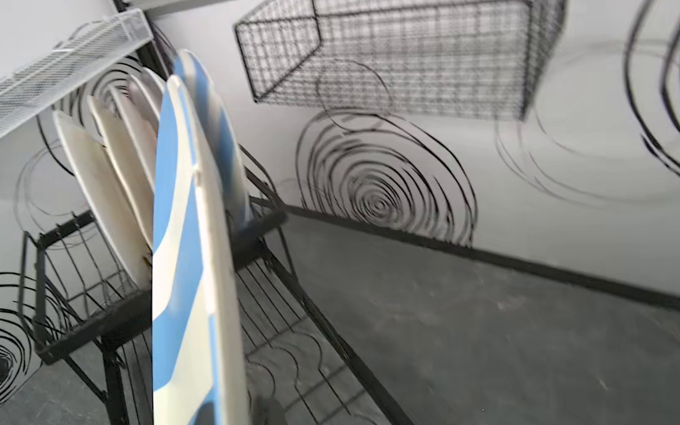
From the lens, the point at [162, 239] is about 0.157 metres away.
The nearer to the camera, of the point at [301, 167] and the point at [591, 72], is the point at [591, 72].
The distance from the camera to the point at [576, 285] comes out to 0.602 metres.
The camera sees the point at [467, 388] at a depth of 0.521 metres.
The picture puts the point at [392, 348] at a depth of 0.567 metres.
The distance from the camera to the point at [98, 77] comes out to 0.686 metres.
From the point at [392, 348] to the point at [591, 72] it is 0.358 metres.
